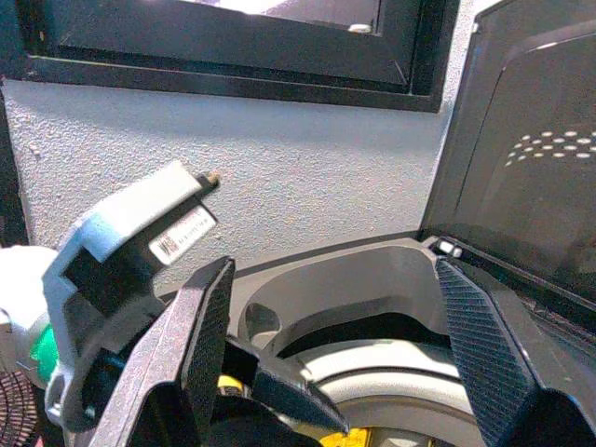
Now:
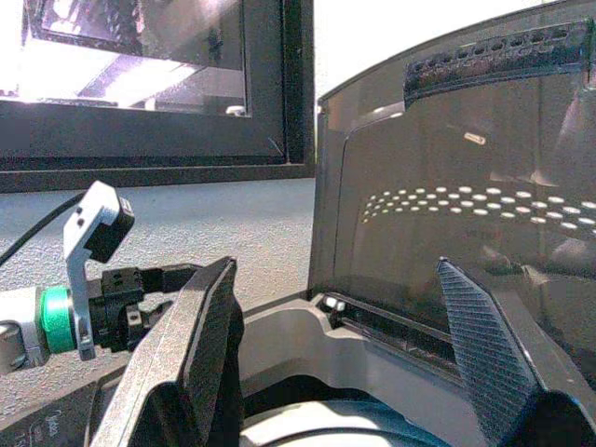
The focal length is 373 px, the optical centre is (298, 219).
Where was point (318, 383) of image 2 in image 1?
[417, 324]
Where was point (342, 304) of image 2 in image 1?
[459, 250]
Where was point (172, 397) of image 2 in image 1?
on the gripper
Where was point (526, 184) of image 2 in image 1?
out of view
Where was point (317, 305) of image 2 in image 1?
[429, 247]
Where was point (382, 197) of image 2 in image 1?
[538, 138]
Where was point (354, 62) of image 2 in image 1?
out of view
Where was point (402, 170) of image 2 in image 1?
[577, 109]
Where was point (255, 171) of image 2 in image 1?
[376, 98]
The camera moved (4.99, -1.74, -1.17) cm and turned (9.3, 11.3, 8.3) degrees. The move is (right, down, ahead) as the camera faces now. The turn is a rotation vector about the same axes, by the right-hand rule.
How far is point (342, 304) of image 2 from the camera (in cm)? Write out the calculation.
Match in image 1: (459, 250)
Lens distortion: small
Without the rotation = (459, 250) rotated by (-9.3, -11.3, -8.3) degrees = (387, 291)
Parallax in x = 387 − 342 = 45 px
Pixels from centre = 387 − 298 = 89 px
Depth = (focal length × move right − pixels from centre × move ahead) ÷ parallax = (373 × 4.99 − 89 × (-1.17)) ÷ 45 = (1861.27 − (-104.13)) ÷ 45 = 1965.4 ÷ 45 = 43.7 cm
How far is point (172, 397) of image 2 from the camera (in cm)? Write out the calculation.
Match in image 1: it moves with the camera, so can't triangulate
Depth by eye ≈ 6.8 cm
